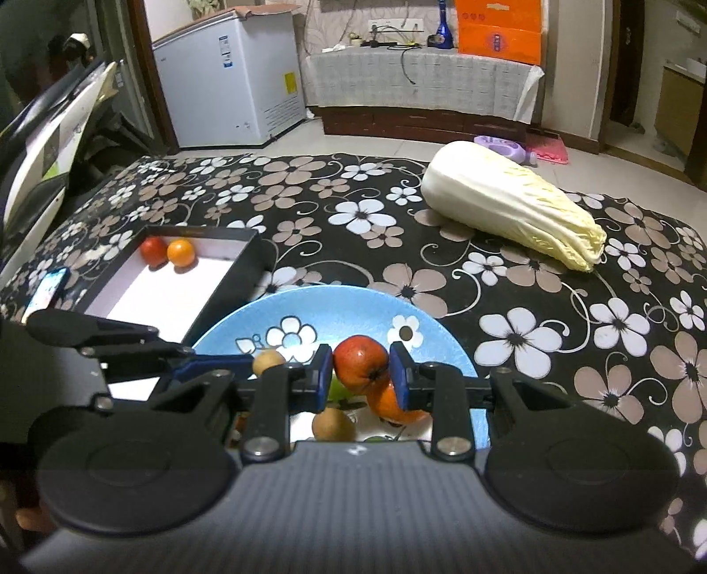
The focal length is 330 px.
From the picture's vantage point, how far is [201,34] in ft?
4.410

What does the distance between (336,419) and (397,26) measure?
2113mm

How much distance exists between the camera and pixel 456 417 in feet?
0.221

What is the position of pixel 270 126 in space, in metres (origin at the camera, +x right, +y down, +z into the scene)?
(-0.536, -0.884, 1.810)

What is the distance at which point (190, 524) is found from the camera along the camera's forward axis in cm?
3.3

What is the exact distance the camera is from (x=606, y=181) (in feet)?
4.328

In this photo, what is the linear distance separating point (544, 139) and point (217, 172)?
176.9 centimetres

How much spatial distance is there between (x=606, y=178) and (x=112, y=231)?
2011 mm

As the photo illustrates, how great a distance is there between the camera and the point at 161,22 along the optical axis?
145.9cm

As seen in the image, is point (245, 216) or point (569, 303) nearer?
point (569, 303)

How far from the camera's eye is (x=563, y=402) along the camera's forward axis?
0.224 ft

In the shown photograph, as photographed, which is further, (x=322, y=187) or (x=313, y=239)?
(x=322, y=187)

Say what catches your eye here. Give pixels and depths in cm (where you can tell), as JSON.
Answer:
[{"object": "black flowery cloth", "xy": [354, 212], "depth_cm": 37.9}, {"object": "big napa cabbage", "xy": [513, 212], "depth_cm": 28.4}, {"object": "red fruit", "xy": [361, 363], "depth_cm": 13.3}, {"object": "phone", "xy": [46, 292]}]

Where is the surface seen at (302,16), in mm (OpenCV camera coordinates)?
(-369, -1697, 1673)

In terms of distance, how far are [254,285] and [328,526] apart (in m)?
0.279

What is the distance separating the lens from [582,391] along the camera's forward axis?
191mm

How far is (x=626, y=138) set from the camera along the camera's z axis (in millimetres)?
1726

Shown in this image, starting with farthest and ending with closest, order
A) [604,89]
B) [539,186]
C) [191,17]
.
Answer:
[191,17] → [604,89] → [539,186]
